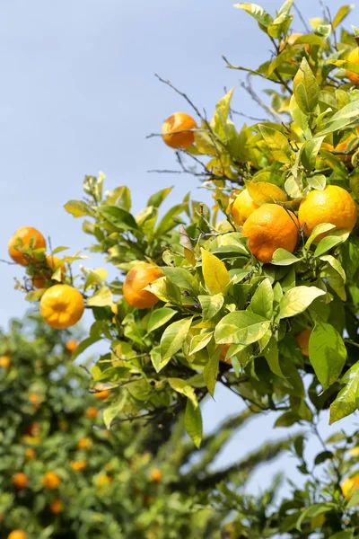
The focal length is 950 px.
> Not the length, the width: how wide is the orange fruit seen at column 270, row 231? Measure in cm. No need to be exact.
7
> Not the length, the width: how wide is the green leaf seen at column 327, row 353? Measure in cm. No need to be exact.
5
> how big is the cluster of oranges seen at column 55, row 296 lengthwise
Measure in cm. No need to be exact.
19
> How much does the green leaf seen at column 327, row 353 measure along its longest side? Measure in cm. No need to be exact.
8
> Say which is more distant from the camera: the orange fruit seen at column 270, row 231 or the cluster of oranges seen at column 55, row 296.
cluster of oranges
